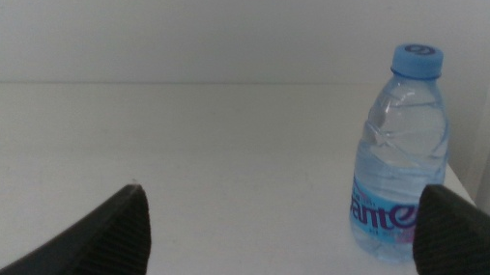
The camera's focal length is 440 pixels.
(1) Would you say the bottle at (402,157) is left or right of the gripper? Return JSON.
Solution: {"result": "right"}
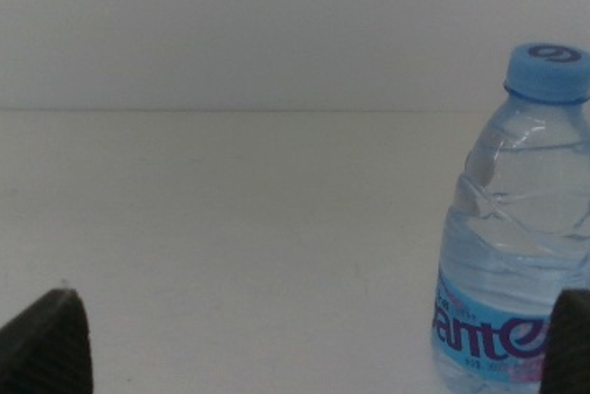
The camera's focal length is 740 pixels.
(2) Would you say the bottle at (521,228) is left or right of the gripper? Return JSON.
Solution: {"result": "right"}
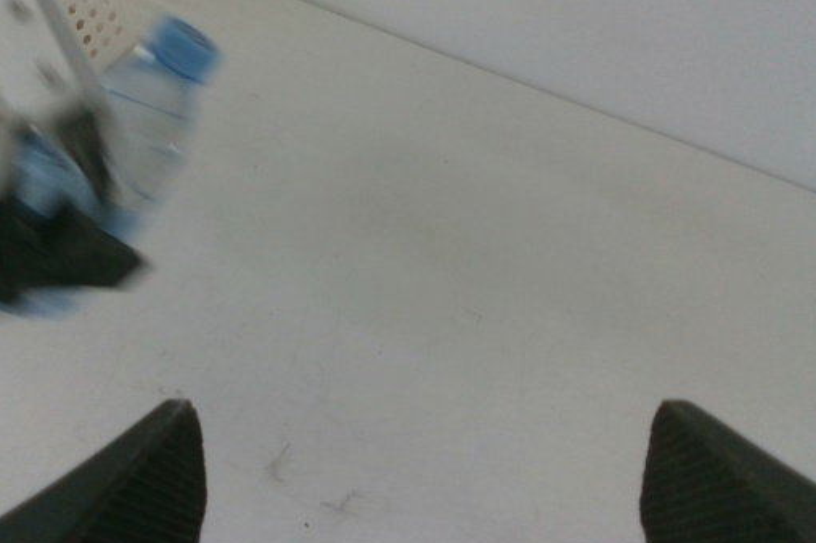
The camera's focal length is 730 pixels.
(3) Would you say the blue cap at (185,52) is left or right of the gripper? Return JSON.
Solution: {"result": "left"}
